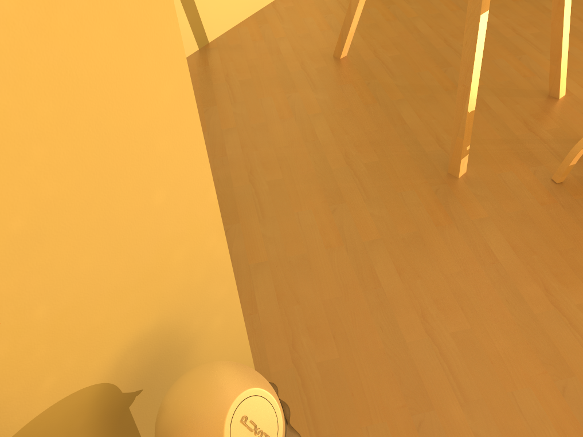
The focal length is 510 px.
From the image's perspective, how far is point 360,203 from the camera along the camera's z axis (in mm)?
1843

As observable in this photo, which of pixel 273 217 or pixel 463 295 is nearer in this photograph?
pixel 463 295

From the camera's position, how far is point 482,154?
200 centimetres

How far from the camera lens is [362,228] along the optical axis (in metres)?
1.75

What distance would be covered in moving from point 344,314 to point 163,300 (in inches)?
28.3

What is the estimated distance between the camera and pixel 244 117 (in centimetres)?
229

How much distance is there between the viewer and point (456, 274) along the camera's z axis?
1.59 m

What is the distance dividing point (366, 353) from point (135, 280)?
79 cm

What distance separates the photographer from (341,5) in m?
3.10

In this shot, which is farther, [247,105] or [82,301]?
[247,105]

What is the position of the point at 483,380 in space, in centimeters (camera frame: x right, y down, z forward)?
(51, 43, 134)

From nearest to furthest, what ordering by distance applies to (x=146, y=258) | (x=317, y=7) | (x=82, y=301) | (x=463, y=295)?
1. (x=82, y=301)
2. (x=146, y=258)
3. (x=463, y=295)
4. (x=317, y=7)

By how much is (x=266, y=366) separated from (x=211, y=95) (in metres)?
1.48

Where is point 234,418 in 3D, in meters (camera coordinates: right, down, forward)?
(-0.09, 0.30, 0.77)

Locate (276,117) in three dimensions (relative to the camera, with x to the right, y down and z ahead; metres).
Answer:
(-0.07, -0.45, 2.27)

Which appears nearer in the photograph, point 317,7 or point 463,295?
point 463,295

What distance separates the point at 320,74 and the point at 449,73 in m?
0.62

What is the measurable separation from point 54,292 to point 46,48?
1.06 feet

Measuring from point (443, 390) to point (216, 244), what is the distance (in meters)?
0.74

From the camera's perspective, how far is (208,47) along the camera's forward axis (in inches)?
110

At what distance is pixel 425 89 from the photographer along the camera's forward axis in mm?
2363

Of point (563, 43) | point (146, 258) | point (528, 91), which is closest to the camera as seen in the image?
point (146, 258)

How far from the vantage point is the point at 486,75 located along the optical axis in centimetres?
242
